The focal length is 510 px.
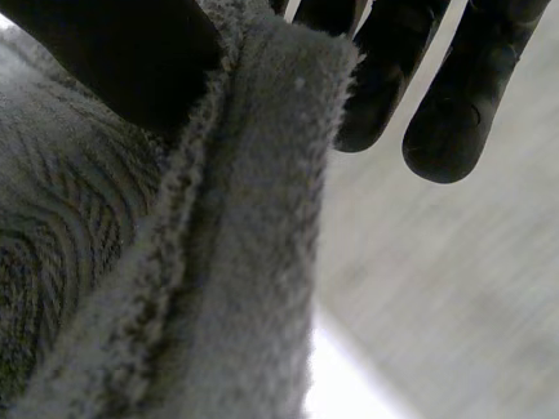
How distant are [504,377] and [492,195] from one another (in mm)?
191

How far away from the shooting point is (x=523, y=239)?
0.514m

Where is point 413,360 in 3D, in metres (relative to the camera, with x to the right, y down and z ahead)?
(0.150, 0.168, 0.576)

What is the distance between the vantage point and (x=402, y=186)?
0.562 metres

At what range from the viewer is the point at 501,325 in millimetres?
532

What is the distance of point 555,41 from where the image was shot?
0.482m

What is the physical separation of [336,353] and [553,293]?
0.237 meters

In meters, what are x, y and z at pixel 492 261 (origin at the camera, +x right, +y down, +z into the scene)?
(0.221, 0.053, 0.529)

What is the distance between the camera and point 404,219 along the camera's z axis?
0.564m

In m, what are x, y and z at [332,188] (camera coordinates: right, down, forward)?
(0.062, -0.024, 0.596)

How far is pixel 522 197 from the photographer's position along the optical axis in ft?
1.674

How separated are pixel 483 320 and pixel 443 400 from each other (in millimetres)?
103

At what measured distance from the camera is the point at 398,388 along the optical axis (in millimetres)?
586

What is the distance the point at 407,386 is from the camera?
0.582 meters

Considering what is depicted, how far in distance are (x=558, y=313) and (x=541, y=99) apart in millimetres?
213

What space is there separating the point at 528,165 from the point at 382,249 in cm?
17.6

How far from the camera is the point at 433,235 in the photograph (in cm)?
55.2

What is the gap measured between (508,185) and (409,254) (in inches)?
4.98
